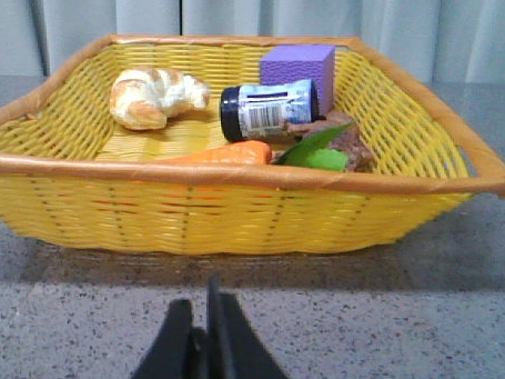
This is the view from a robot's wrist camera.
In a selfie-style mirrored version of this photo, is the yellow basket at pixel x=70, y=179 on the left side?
No.
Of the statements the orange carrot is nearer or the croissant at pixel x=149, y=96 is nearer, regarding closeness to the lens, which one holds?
The orange carrot is nearer.
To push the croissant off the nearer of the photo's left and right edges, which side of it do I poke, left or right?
Right.
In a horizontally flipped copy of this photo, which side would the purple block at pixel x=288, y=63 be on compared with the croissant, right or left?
Left.
